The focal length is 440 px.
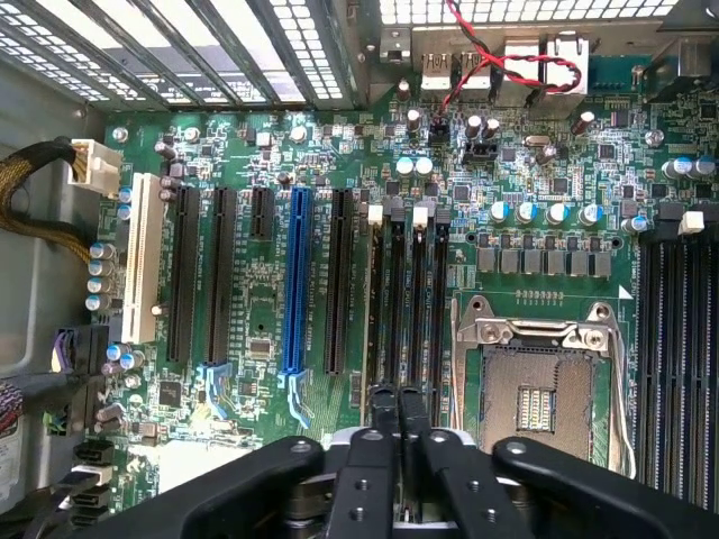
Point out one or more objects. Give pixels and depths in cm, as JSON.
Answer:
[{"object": "white slot latches", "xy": [375, 210], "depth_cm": 20.2}, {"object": "motherboard", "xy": [270, 338], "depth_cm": 22.5}]

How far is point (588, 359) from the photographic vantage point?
0.202 meters

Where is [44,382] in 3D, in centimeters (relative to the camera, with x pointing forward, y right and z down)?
(17.2, -12.4, 4.2)

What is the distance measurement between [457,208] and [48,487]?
25.4cm

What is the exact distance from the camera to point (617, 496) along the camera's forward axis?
81 millimetres

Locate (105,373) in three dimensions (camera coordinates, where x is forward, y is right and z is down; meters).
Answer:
(0.223, -0.129, 0.050)

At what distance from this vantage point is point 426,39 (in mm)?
192

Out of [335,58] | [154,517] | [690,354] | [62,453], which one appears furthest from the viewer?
[62,453]

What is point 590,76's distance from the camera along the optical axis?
20.3 centimetres

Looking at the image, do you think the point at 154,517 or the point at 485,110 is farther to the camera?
the point at 485,110

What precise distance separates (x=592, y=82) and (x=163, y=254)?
22.9cm

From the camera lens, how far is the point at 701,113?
0.668 feet

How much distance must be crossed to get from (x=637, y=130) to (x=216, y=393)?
9.38 inches

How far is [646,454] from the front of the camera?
196 millimetres

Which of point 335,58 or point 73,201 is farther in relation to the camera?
point 73,201

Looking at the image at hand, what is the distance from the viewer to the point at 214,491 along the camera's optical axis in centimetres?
8.3

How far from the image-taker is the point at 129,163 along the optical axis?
23.9cm

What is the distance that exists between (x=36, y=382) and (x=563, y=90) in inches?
9.52
